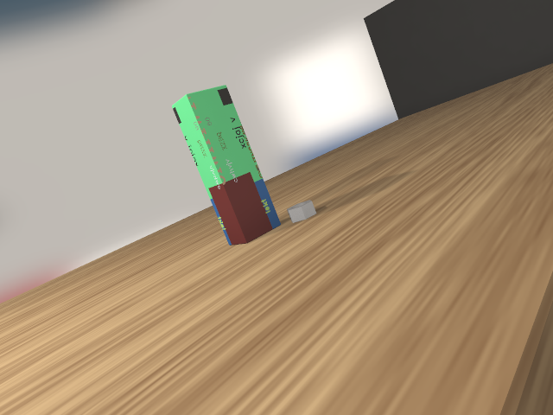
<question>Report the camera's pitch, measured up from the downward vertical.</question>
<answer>83 deg.</answer>
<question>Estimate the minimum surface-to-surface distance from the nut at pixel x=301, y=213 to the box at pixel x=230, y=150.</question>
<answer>1.1cm.</answer>
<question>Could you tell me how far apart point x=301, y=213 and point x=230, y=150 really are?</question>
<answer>9.3cm.</answer>
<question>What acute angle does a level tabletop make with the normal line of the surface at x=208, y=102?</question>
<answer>0 deg.</answer>
